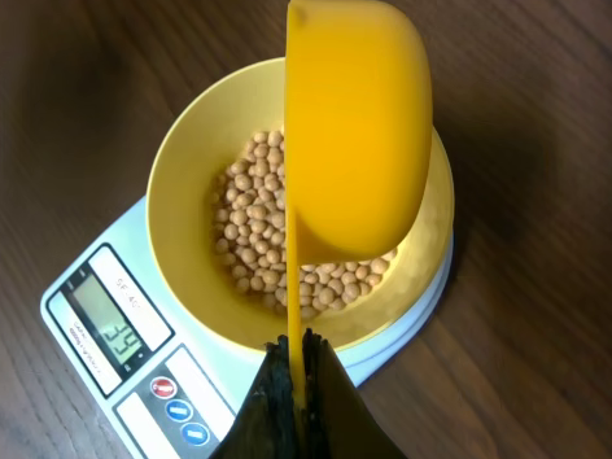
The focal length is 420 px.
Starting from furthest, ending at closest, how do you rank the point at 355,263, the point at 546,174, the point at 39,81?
the point at 39,81
the point at 546,174
the point at 355,263

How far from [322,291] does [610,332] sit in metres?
0.15

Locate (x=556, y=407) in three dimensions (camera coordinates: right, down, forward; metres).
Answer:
(0.125, 0.089, 0.215)

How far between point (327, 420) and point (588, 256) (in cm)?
22.0

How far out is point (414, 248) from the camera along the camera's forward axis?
6.83 inches

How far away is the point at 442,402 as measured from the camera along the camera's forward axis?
0.22 metres

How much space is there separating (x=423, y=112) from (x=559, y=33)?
21.7cm

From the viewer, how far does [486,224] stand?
234 mm

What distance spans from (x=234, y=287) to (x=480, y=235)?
137 millimetres

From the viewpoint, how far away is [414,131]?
9.4cm

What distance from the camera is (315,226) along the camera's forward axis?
3.61 inches

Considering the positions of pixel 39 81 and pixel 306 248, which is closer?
pixel 306 248

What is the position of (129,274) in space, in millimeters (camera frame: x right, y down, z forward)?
(-98, 25, 228)

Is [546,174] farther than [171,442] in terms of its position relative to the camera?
Yes

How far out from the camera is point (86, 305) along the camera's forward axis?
23.2cm

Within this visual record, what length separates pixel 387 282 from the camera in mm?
186

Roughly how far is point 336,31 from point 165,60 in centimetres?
22.0

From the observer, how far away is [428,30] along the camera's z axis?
26.0 cm

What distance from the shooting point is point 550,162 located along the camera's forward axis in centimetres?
23.7

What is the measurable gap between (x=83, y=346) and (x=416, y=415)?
18.5 centimetres

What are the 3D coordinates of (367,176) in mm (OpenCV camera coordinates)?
(13, -11, 91)

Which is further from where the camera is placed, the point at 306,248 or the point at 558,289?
the point at 558,289

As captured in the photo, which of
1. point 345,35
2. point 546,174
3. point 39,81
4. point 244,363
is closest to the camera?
point 345,35
